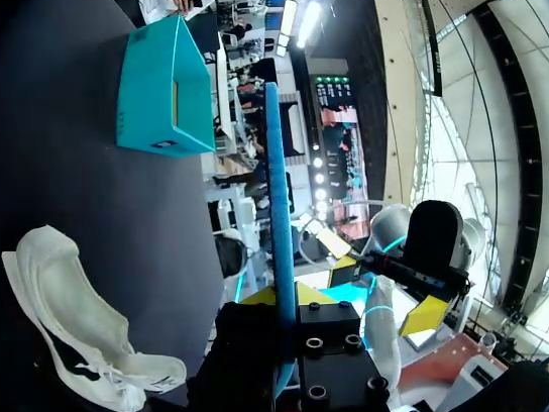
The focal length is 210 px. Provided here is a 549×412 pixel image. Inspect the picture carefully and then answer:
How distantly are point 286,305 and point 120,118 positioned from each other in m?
0.460

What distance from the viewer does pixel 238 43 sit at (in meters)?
4.623

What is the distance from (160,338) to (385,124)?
6.461m

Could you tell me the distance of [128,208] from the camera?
37.6cm

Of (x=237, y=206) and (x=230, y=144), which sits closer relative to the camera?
(x=237, y=206)

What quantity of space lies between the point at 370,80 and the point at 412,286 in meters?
6.977

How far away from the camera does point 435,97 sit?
3835 mm

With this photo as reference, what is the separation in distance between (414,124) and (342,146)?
94.14 inches

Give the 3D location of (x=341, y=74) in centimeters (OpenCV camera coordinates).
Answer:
(213.8, -432.6, 579.3)

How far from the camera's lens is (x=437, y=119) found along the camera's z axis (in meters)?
3.968

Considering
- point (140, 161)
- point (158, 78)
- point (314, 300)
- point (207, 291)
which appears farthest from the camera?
point (207, 291)

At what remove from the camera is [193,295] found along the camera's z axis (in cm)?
63.4

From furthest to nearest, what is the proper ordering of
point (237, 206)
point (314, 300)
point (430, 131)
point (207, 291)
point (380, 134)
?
1. point (380, 134)
2. point (430, 131)
3. point (237, 206)
4. point (207, 291)
5. point (314, 300)

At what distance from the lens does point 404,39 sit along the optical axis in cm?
370.9

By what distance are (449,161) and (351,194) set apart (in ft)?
10.730

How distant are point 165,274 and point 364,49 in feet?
24.240

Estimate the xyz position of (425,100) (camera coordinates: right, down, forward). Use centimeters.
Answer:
(398.8, -282.1, 413.2)

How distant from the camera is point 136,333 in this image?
0.970 ft

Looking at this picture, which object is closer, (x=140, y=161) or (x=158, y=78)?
(x=158, y=78)

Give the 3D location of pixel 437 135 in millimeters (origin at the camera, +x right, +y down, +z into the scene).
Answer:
(4152, -1791, 4083)

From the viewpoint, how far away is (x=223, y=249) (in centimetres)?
164.2

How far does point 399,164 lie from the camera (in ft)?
16.460

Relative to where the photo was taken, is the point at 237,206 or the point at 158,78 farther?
the point at 237,206
